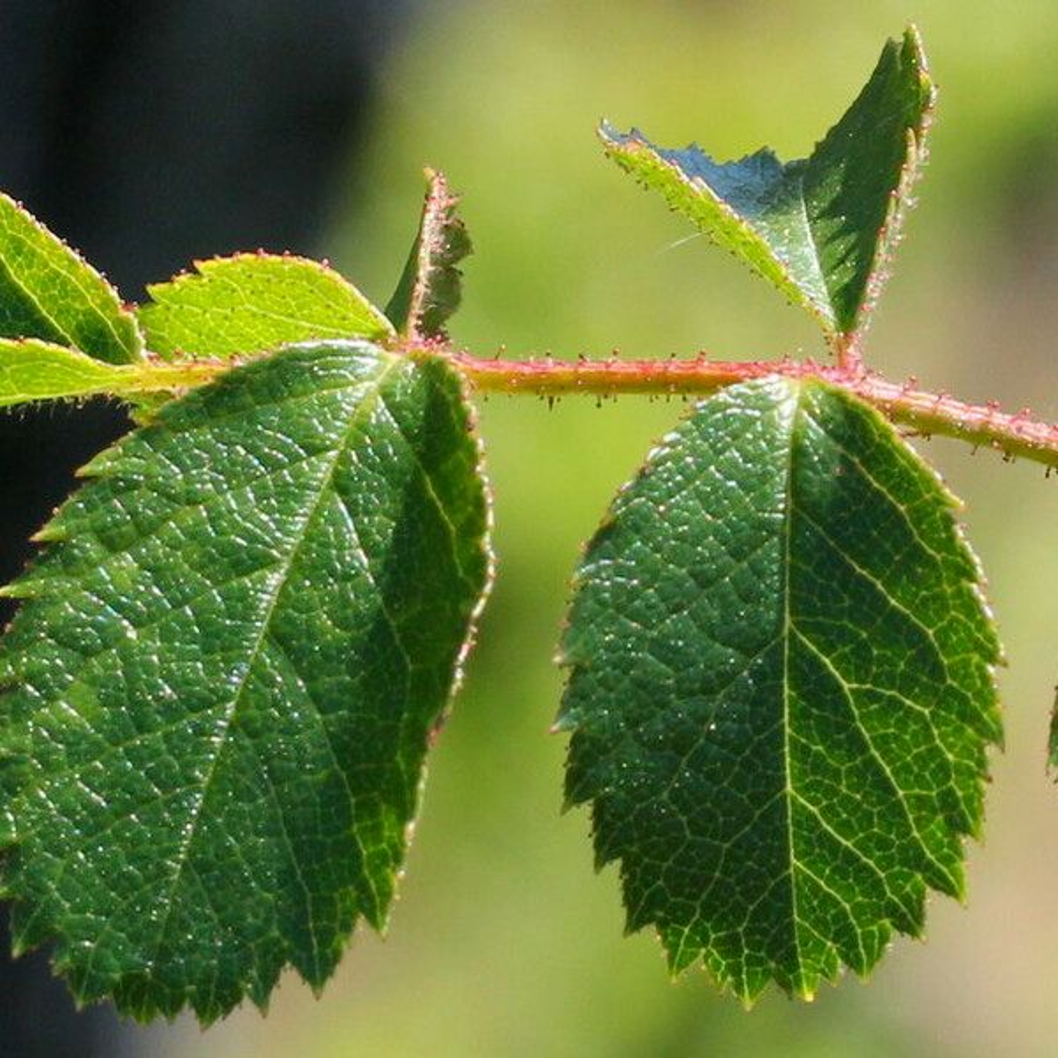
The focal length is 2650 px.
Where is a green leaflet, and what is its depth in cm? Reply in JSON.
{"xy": [782, 686], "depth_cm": 8.8}
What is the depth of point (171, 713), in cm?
8.6
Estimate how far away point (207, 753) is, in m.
0.086
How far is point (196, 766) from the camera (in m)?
0.086
